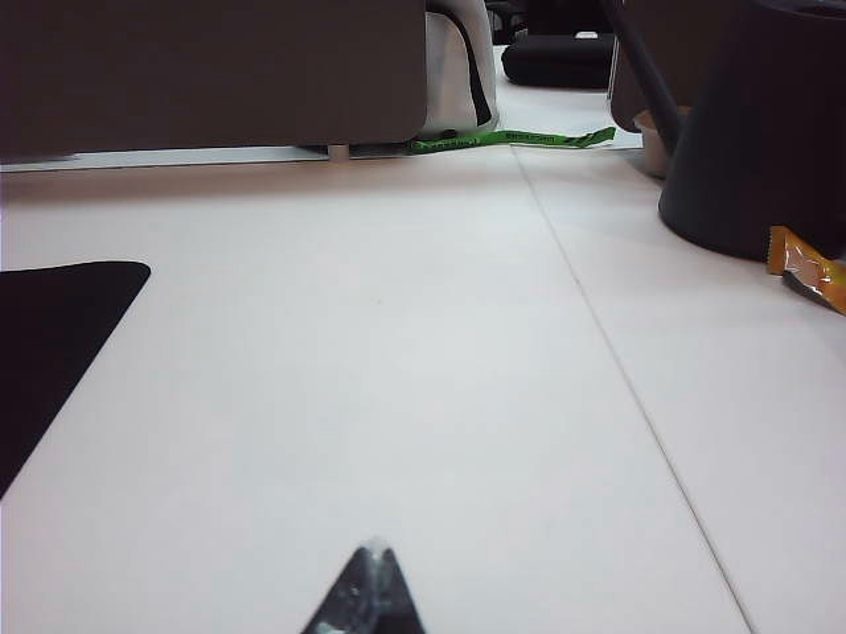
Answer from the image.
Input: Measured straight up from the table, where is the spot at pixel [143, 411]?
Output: approximately 0.0 centimetres
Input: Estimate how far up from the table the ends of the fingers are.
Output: approximately 13.9 centimetres
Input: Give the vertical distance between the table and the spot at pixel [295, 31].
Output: approximately 13.5 centimetres
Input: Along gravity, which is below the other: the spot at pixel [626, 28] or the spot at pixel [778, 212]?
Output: the spot at pixel [778, 212]
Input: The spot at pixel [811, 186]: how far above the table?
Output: approximately 6.0 centimetres
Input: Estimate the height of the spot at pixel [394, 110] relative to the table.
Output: approximately 5.6 centimetres
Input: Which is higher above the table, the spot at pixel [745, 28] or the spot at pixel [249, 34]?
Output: the spot at pixel [745, 28]
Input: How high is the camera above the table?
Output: approximately 22.3 centimetres
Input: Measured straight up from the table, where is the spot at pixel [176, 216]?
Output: approximately 0.0 centimetres
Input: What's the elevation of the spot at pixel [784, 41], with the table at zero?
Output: approximately 15.1 centimetres
